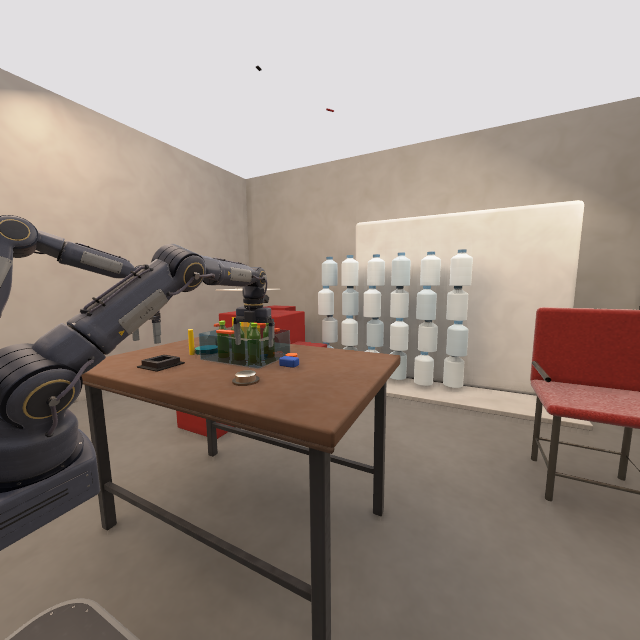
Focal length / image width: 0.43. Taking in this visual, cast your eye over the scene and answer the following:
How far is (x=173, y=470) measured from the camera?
1.911 metres

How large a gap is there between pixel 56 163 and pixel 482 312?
4.522 m

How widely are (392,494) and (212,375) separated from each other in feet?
4.135

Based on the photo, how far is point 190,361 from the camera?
1.385 meters

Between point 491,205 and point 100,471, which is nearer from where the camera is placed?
point 100,471

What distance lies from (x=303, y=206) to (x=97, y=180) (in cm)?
264.5

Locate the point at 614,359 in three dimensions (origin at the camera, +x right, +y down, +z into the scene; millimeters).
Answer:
(1763, 236, 1743)

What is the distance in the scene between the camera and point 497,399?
2864mm

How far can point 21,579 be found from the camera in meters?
1.217

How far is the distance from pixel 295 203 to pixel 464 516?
4483 millimetres

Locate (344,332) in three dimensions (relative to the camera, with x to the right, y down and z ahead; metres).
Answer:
(0.296, 0.151, 3.515)

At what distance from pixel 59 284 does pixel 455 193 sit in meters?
4.527

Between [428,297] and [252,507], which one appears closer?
[252,507]

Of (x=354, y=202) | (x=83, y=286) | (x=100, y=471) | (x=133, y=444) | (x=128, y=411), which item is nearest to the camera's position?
(x=100, y=471)

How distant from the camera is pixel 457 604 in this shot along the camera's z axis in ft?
3.632

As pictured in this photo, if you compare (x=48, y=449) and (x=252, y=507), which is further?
(x=252, y=507)

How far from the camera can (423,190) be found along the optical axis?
12.655ft

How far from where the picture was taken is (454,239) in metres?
3.198

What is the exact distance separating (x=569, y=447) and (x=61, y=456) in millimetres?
2876

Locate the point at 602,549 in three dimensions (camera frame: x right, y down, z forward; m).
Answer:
(1.286, 1.044, 1.325)

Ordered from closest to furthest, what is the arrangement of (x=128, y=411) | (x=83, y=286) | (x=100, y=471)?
(x=100, y=471) < (x=128, y=411) < (x=83, y=286)

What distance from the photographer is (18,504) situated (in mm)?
468

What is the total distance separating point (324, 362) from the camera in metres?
1.346
